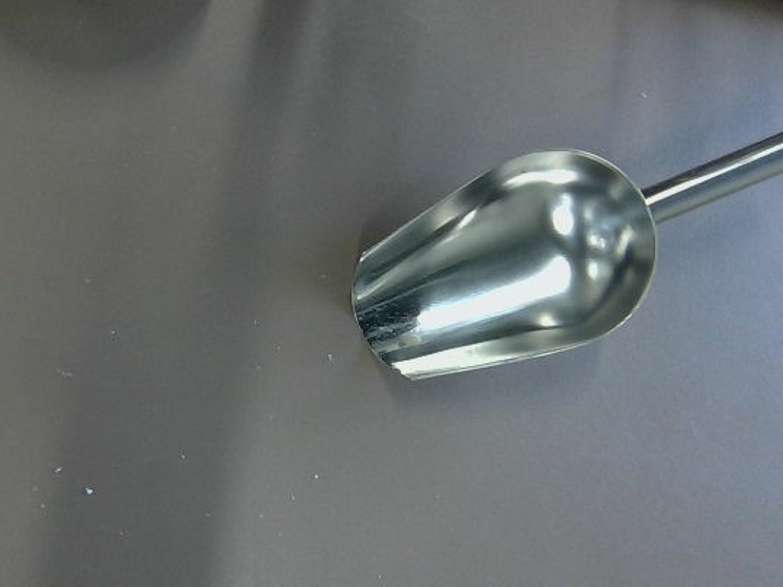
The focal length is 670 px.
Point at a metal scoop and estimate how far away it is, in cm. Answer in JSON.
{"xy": [509, 266], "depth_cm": 33.6}
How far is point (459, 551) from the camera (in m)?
0.351
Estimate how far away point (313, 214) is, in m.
0.359
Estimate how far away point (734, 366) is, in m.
0.360
